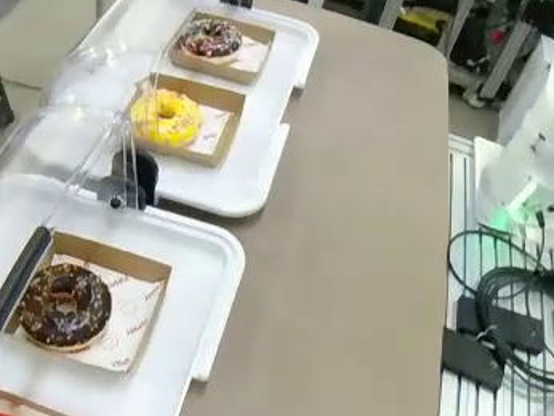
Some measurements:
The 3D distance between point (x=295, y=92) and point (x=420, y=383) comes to 47.6 centimetres.
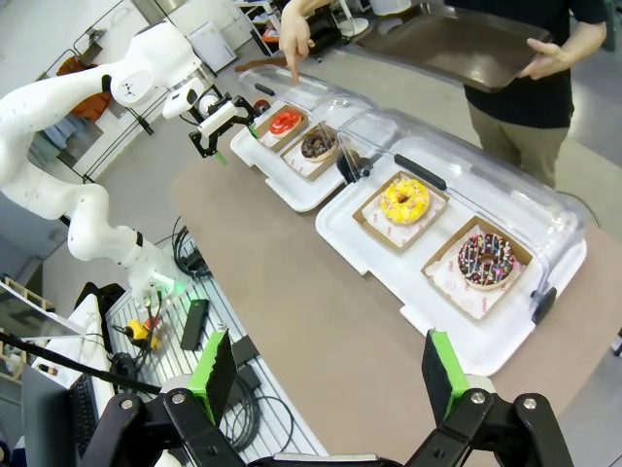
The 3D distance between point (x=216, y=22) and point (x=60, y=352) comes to 373.4 centimetres.
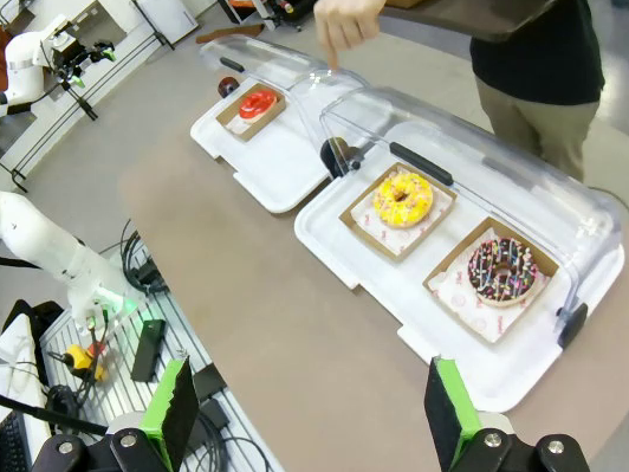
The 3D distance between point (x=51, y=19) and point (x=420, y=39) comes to 302.3 centimetres.
